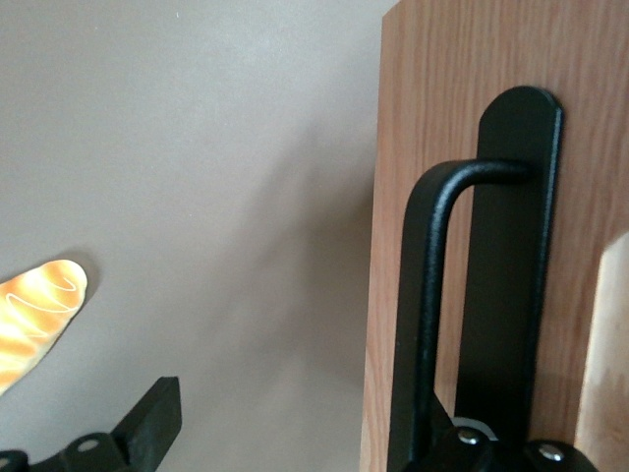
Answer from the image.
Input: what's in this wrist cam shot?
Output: A close-up of a black pull handle on a wood-grain panel, with a plain grey surface, a glowing yellow-orange piece at the left and dark gripper parts along the bottom edge.
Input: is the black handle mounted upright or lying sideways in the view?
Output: It's mounted roughly upright on the panel.
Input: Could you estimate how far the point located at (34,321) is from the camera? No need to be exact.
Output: 28 centimetres
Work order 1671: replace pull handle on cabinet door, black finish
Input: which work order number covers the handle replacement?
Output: Work order 1671
